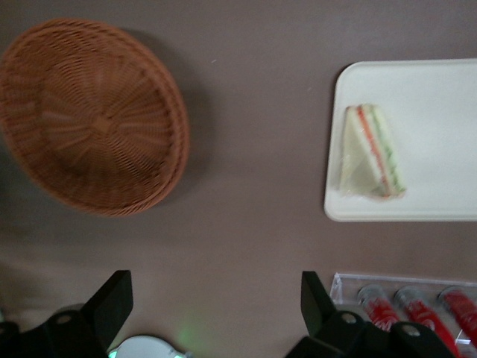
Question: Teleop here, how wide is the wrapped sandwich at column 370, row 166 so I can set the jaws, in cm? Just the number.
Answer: 8.0

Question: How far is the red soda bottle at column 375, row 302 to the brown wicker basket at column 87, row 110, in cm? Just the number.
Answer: 62.1

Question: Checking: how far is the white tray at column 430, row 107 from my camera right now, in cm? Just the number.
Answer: 44.5

